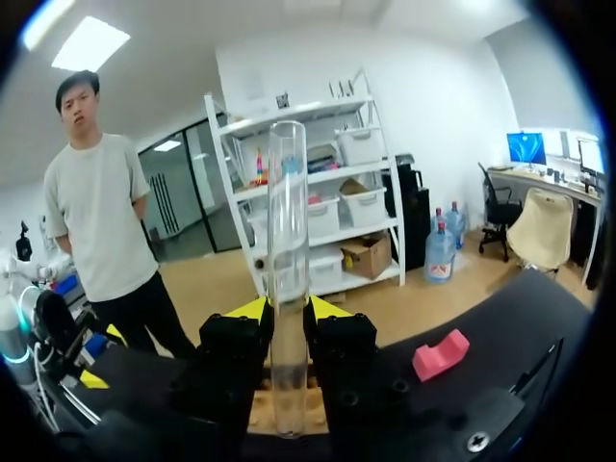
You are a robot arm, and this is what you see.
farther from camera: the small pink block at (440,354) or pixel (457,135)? pixel (457,135)
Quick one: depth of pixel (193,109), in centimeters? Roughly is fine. 265
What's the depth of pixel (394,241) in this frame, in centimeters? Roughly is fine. 152
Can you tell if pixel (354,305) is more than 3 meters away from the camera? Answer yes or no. No
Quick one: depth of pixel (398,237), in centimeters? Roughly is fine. 138
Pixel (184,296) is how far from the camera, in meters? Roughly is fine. 2.11
